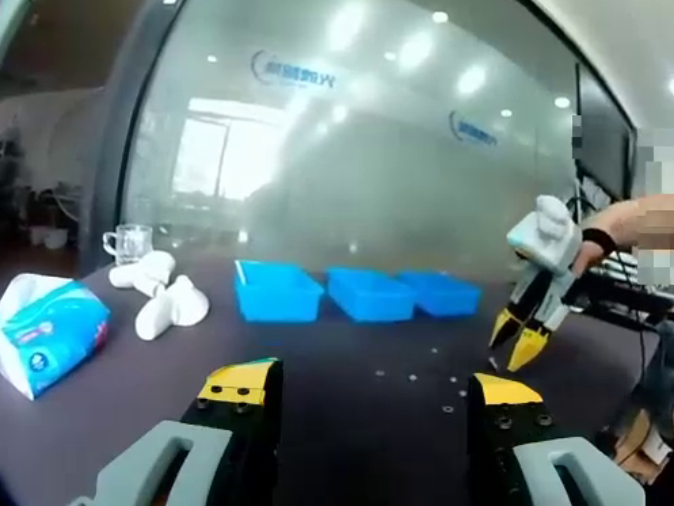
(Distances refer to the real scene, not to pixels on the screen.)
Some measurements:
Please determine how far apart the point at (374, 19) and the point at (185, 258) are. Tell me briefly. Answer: Straight line: 91.3 cm.
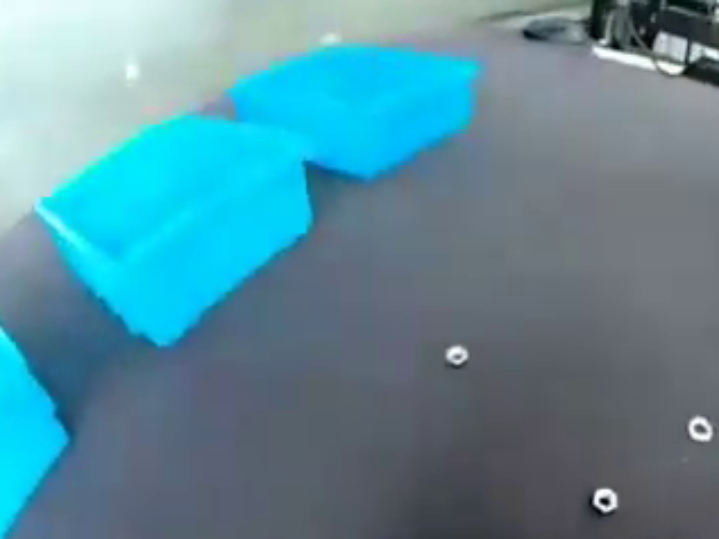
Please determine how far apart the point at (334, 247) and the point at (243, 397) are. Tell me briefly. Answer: Straight line: 10.0 cm.
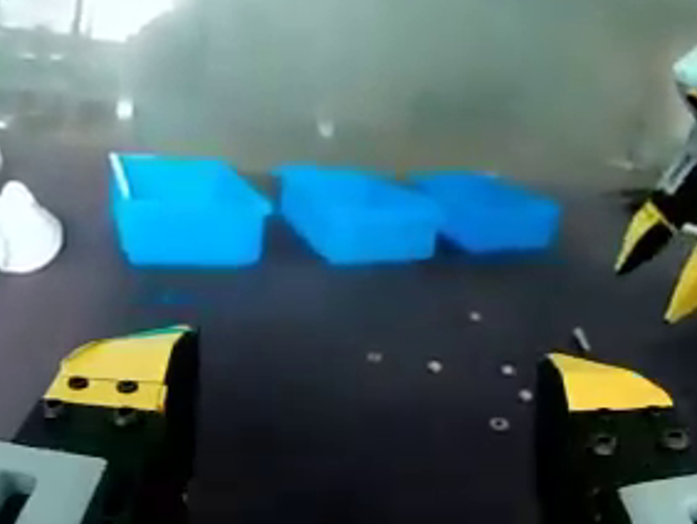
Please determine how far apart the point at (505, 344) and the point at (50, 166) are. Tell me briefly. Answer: Straight line: 54.5 cm.
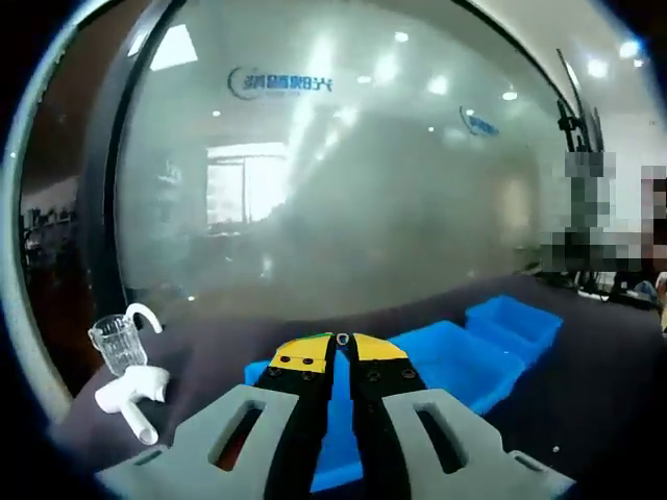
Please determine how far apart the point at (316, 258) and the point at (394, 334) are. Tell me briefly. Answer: Straight line: 22.3 cm.
